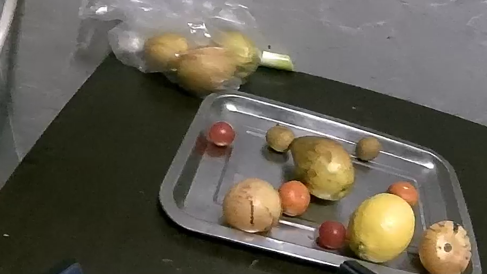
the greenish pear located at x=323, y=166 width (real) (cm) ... 5.6
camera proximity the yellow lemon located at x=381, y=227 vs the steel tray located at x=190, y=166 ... yellow lemon
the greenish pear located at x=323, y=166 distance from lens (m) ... 0.346
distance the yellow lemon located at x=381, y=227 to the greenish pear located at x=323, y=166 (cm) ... 7.8
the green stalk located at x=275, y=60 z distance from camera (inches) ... 21.2
